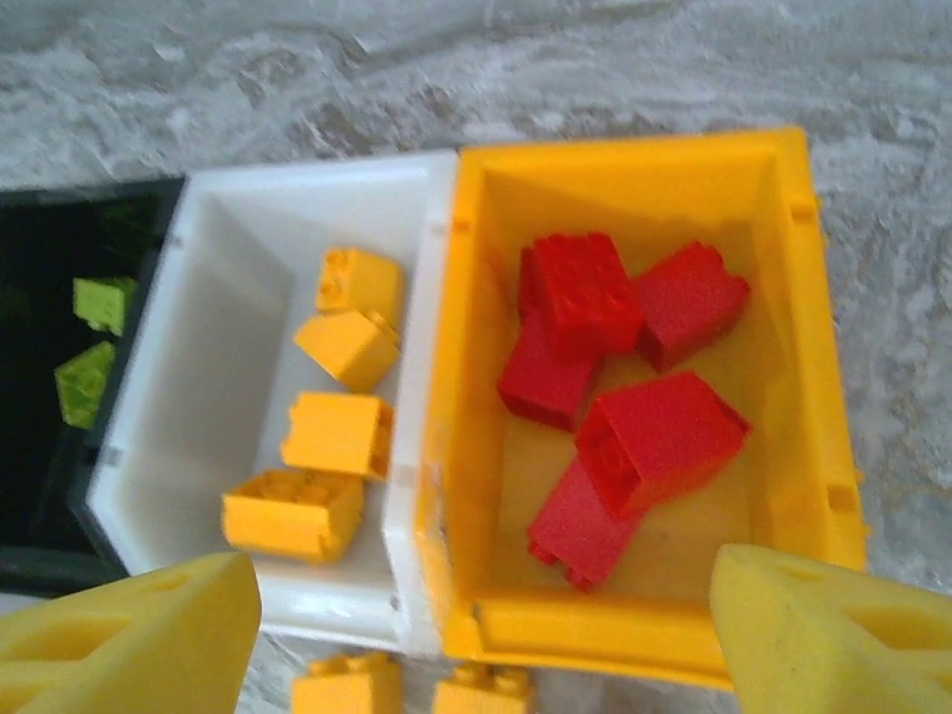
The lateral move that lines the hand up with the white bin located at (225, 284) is 11.2 centimeters to the left.
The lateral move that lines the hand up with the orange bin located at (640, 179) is 5.8 centimeters to the right.
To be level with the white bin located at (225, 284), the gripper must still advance 17.6 centimeters.
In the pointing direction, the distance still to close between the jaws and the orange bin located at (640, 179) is 14.8 centimeters.
